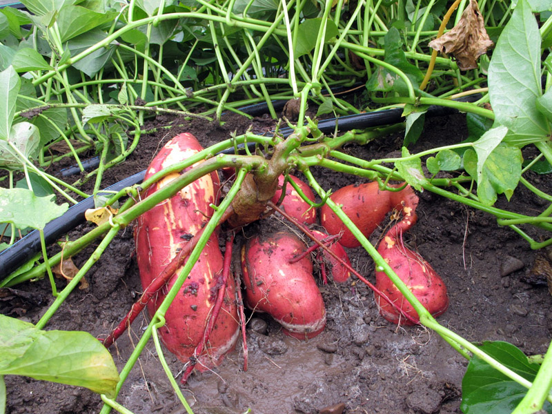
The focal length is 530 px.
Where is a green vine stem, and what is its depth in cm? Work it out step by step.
Pixel: (77, 277)
Edge pixels: (37, 328), (119, 225)
Size in pixels = sqrt((119 - 37)^2 + (328 - 225)^2) = 132 px
Actual size ≈ 11.4 cm
Distance = focal length * actual size / size in pixels = 530 * 11.4 / 132 = 45.8 cm
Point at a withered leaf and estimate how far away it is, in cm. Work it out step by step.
Pixel: (69, 272)
Edge pixels: (58, 264), (87, 286)
Size in pixels = sqrt((87 - 58)^2 + (286 - 264)^2) = 36 px
Actual size ≈ 3.8 cm
Distance = focal length * actual size / size in pixels = 530 * 3.8 / 36 = 55.9 cm
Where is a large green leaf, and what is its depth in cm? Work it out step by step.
Pixel: (495, 172)
Edge pixels: (477, 190), (519, 149)
Size in pixels = sqrt((519 - 477)^2 + (190 - 149)^2) = 59 px
Actual size ≈ 5.4 cm
Distance = focal length * actual size / size in pixels = 530 * 5.4 / 59 = 48.5 cm
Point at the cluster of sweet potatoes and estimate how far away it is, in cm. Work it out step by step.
Pixel: (270, 261)
Edge pixels: (140, 263), (424, 261)
Size in pixels = sqrt((424 - 140)^2 + (263 - 261)^2) = 284 px
Actual size ≈ 29.9 cm
Distance = focal length * actual size / size in pixels = 530 * 29.9 / 284 = 55.8 cm
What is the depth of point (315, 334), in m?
0.563
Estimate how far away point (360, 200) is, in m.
0.618
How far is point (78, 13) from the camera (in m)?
0.681
